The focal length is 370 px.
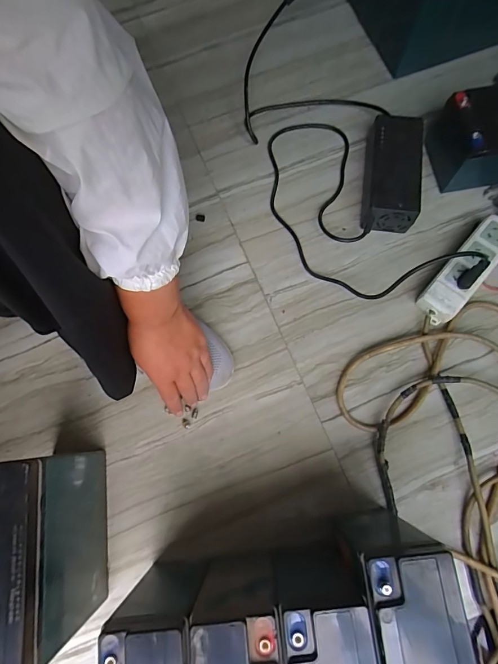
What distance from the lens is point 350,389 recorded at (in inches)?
20.41

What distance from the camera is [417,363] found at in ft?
1.740

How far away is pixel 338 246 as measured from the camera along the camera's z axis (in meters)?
0.574

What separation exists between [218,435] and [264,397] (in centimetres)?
8.1

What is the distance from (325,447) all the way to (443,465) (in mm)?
155

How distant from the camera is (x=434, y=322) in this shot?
53.6 cm

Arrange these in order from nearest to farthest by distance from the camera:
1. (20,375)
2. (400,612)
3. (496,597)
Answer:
(400,612) → (496,597) → (20,375)

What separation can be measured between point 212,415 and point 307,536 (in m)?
0.196

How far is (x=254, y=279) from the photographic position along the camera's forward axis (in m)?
0.564

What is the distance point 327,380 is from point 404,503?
18.2cm

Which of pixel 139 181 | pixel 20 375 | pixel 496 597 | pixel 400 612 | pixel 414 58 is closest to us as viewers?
pixel 139 181

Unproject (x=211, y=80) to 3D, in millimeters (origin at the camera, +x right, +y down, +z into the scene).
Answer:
(-70, -469, 697)

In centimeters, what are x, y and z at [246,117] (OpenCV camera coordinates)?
(-0.4, -37.0, 64.4)

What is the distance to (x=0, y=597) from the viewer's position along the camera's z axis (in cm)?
31.4

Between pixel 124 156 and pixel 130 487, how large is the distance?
1.364 feet

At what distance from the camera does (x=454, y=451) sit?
1.625 feet

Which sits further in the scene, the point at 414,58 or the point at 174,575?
the point at 414,58

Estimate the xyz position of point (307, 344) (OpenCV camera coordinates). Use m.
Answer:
(0.085, 0.018, 0.538)

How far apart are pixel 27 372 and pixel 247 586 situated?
1.343 feet

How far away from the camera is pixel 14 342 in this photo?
55.1 cm

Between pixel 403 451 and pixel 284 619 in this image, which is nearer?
pixel 284 619

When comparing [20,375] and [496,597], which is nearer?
[496,597]

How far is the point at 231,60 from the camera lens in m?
0.696
